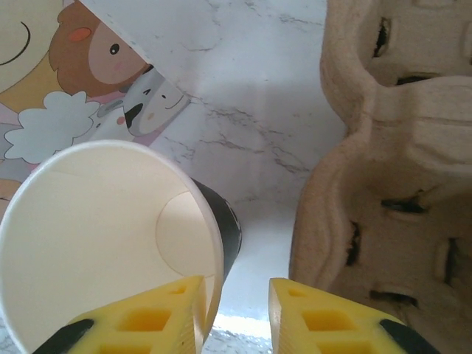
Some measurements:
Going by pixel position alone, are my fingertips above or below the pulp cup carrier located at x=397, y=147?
In the shot, the fingertips are below the pulp cup carrier located at x=397, y=147.
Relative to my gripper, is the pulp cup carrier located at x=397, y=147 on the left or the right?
Right, I think.
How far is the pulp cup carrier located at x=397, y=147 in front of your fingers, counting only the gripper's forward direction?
0.041 m more.
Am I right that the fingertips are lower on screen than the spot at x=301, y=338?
No.
